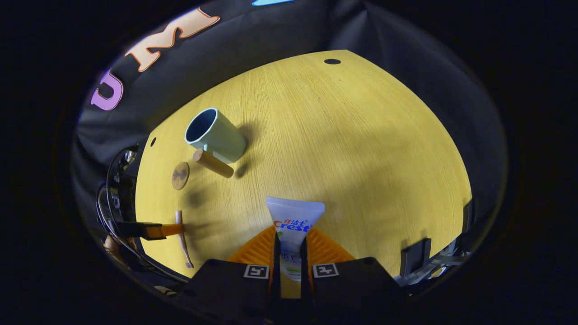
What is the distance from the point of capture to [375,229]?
0.163 m

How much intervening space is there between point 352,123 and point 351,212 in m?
0.178

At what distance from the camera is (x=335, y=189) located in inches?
8.03

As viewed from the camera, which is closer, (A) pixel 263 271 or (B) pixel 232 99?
(A) pixel 263 271

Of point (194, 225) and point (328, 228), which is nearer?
point (328, 228)

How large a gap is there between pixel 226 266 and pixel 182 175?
0.338 meters

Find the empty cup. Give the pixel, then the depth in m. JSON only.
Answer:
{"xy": [214, 135], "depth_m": 0.200}

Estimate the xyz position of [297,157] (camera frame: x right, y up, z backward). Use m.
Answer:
(0.013, 0.017, -0.241)

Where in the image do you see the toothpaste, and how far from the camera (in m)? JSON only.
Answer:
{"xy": [293, 223], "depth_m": 0.118}

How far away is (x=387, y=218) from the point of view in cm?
16.3

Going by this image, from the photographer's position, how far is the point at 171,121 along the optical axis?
452 mm

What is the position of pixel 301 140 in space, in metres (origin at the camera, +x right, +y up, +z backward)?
(0.020, 0.051, -0.252)

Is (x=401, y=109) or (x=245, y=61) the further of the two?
(x=245, y=61)

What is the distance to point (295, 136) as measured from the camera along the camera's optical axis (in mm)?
259

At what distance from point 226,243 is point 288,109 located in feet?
1.084

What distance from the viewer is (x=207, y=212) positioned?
0.792 ft

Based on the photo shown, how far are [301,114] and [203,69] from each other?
0.491m

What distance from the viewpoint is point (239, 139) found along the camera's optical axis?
0.255 meters

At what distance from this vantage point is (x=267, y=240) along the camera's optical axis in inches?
4.27
